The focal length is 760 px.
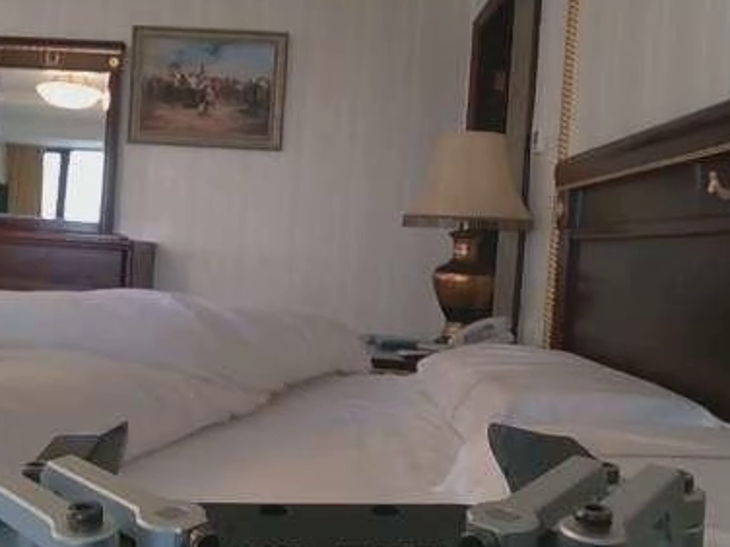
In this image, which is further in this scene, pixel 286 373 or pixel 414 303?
pixel 414 303

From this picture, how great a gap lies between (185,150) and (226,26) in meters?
0.662

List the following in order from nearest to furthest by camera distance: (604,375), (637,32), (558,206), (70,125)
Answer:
(604,375)
(637,32)
(558,206)
(70,125)

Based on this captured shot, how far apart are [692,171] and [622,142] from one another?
30.1 cm

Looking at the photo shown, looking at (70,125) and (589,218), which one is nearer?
(589,218)

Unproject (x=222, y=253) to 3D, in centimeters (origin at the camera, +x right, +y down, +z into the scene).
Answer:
(-72.7, -10.3, 381.1)

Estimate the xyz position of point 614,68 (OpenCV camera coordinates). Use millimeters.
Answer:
(623, -518, 1993)

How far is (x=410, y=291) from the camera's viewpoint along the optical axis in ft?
12.752

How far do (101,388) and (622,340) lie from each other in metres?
1.190

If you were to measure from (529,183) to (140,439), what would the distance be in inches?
76.90

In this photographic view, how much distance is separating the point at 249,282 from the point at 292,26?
4.308 ft

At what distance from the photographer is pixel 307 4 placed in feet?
12.484

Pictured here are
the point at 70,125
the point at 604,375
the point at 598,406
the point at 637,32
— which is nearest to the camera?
the point at 598,406

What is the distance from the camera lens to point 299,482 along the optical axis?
3.393 feet

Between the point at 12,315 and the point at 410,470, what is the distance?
0.609 metres

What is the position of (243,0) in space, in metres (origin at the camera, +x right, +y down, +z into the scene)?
(-0.614, -1.380, 3.777)

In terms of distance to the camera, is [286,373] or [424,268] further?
[424,268]

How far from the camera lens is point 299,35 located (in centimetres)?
380.7

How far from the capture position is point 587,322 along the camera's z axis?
1978 mm

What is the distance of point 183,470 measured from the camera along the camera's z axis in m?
1.037

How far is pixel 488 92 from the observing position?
12.160 feet

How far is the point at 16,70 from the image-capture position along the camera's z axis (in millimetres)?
3661

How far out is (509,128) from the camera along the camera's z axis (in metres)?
2.951
